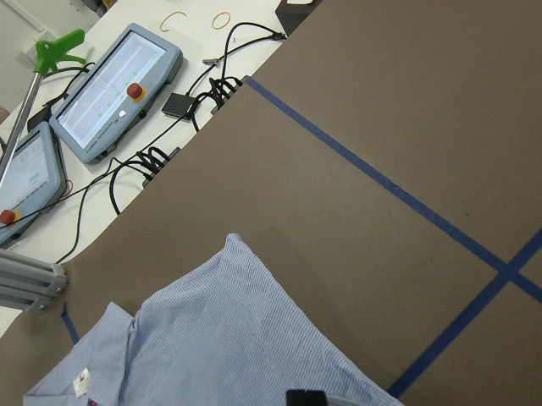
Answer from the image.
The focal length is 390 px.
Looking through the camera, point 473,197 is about 15 in away.
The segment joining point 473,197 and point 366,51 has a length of 9 in.
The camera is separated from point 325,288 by 16 in.
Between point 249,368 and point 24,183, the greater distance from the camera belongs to point 24,183.
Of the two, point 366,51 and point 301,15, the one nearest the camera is point 366,51.
